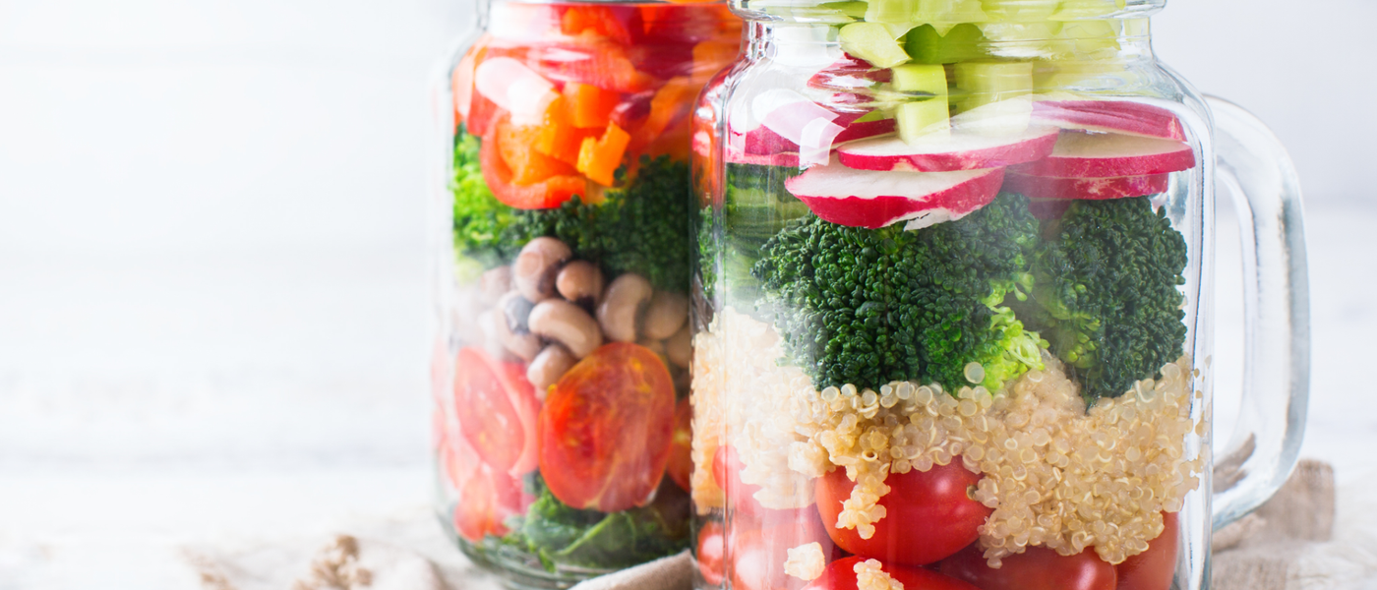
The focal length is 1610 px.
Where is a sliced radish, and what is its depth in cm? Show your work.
Pixel: (892, 194)
Edge pixels: (794, 194), (997, 194)
Size in pixels = 997 - 794 = 203 px
Physical size: about 3.1 cm
Depth = focal length * physical size / size in pixels = 1610 * 3.1 / 203 = 24.6 cm
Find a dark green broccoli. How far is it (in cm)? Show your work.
Pixel: (905, 299)
Edge pixels: (761, 304), (1023, 293)
Size in pixels = sqrt((1023 - 761)^2 + (304 - 293)^2) = 262 px
Physical size: about 4.0 cm
Depth = focal length * physical size / size in pixels = 1610 * 4.0 / 262 = 24.6 cm
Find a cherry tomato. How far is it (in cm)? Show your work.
Pixel: (911, 514)
Edge pixels: (822, 517), (993, 510)
Size in pixels = sqrt((993 - 822)^2 + (517 - 510)^2) = 171 px
Physical size: about 2.6 cm
Depth = focal length * physical size / size in pixels = 1610 * 2.6 / 171 = 24.5 cm
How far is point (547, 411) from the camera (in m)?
0.318
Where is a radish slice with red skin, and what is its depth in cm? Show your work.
Pixel: (947, 151)
Edge pixels: (840, 157), (1055, 144)
Size in pixels = sqrt((1055 - 840)^2 + (157 - 144)^2) = 215 px
Physical size: about 3.2 cm
Depth = focal length * physical size / size in pixels = 1610 * 3.2 / 215 = 24.0 cm
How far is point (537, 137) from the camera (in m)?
0.308
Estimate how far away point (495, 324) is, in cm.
32.1
